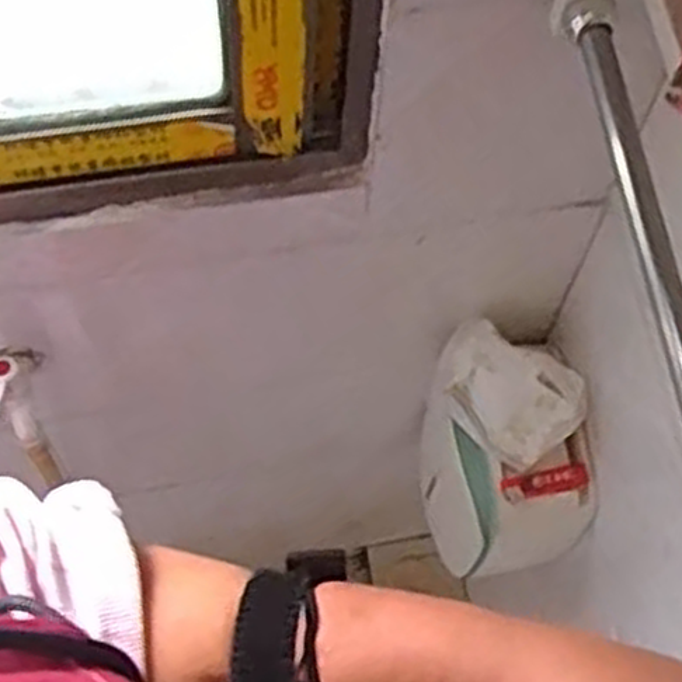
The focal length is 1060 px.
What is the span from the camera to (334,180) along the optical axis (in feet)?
2.673

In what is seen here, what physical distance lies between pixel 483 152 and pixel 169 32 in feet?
0.802

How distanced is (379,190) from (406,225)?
5.6 centimetres

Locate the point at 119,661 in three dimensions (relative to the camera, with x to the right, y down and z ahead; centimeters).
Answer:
(-5.4, 7.8, 25.0)

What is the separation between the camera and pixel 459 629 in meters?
0.337

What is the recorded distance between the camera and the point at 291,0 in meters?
0.685

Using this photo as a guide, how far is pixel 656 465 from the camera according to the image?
996 millimetres

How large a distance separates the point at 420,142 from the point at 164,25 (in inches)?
7.80

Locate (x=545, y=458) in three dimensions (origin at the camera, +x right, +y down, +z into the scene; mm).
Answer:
(190, 110, 978)

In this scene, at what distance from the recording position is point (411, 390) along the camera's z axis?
1.168 m

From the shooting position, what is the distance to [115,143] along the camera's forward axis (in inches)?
30.39

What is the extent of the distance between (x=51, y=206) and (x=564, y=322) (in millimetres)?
516

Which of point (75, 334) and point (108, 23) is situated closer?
point (108, 23)

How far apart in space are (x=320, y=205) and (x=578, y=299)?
31.2 cm

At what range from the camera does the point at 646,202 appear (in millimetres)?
602

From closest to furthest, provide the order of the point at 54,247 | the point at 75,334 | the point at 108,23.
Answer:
1. the point at 108,23
2. the point at 54,247
3. the point at 75,334

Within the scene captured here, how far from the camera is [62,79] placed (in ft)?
2.406

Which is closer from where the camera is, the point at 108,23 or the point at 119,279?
the point at 108,23

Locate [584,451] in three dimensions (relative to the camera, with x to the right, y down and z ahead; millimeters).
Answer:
(229, 104, 990)

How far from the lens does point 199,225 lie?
83.4 centimetres

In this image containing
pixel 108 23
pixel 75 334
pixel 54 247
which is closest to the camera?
pixel 108 23

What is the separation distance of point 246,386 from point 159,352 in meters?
0.120
